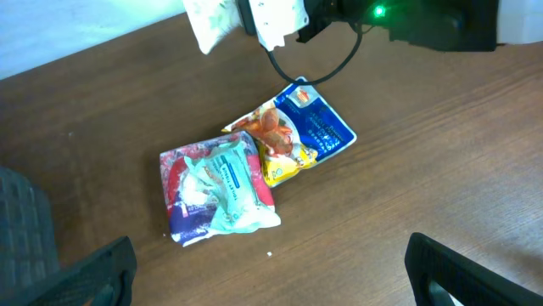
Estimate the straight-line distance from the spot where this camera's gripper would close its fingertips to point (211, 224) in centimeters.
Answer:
22.7

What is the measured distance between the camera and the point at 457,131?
43.1 centimetres

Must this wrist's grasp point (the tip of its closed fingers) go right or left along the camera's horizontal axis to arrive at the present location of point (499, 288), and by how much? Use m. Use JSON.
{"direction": "right", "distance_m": 0.053}

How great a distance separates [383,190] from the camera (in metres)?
0.401

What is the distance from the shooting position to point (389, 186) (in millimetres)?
403

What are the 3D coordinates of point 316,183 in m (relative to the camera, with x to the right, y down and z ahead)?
(0.065, 0.043, 0.408)

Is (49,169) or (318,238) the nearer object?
(318,238)

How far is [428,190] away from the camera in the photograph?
39.9cm

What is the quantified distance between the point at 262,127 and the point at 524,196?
0.393 metres

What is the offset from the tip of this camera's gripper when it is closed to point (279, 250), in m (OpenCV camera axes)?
(0.011, 0.098, 0.281)

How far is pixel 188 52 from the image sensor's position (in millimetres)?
504

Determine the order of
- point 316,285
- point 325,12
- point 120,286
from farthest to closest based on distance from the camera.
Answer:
point 316,285 → point 325,12 → point 120,286

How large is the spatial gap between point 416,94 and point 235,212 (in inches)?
14.07

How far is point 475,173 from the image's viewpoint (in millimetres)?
405

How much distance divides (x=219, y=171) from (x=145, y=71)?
0.291 metres

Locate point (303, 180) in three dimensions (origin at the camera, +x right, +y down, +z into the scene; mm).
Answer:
(46, 40, 410)

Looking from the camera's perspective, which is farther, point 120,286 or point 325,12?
point 325,12

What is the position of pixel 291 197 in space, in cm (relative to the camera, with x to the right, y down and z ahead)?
(2.8, 6.3, 40.2)

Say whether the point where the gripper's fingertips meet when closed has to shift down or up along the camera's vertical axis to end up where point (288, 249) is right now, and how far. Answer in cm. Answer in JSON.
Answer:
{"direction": "down", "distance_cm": 9.7}

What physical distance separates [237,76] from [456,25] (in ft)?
1.114

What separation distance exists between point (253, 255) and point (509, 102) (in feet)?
1.559

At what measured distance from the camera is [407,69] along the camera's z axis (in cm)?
47.5

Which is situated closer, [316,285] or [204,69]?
[316,285]

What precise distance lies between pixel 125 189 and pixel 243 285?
22.5 cm

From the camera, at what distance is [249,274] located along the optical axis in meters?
0.366

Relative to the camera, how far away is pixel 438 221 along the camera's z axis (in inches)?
15.07

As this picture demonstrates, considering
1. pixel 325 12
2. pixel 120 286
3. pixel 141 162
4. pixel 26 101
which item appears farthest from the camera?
pixel 26 101
